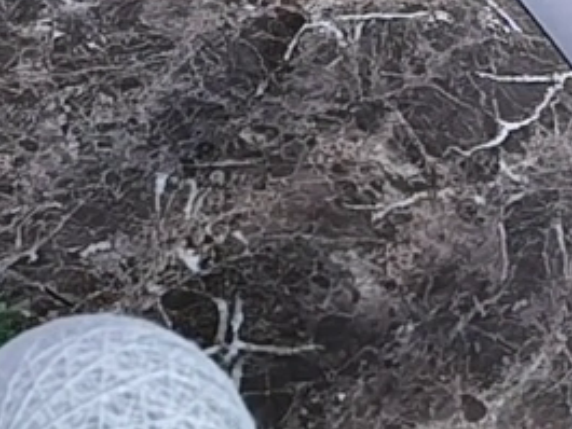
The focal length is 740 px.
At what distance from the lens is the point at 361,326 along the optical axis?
1.244ft

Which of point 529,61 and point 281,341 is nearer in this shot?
point 281,341

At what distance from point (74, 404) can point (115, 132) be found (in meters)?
0.296

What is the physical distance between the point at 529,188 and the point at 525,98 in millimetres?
88

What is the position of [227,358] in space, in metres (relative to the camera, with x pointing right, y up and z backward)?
(-0.027, -0.068, -0.342)

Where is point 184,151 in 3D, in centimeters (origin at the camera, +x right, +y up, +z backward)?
(-5.4, 3.4, -39.4)

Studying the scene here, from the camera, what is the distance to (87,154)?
371 mm

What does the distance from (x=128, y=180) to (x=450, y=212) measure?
194mm

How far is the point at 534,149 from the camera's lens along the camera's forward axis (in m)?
0.508

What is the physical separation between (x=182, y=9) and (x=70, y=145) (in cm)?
12.9

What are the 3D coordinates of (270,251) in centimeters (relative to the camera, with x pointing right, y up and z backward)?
(-0.8, -1.9, -38.2)

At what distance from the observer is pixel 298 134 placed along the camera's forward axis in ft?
1.408

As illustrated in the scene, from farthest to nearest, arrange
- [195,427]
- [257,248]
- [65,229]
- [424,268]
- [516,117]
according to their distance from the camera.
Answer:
1. [516,117]
2. [424,268]
3. [257,248]
4. [65,229]
5. [195,427]

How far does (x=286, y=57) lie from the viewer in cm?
45.9

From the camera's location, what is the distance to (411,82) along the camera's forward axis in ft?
1.610

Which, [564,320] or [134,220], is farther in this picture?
[564,320]

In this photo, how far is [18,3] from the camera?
1.326 feet

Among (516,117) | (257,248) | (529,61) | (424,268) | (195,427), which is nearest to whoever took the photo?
(195,427)

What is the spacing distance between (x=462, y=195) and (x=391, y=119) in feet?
0.214

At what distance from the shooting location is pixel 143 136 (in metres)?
0.388

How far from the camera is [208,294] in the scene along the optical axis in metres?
0.356

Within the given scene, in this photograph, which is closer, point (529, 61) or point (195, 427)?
point (195, 427)

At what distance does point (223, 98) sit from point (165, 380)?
13.01 inches
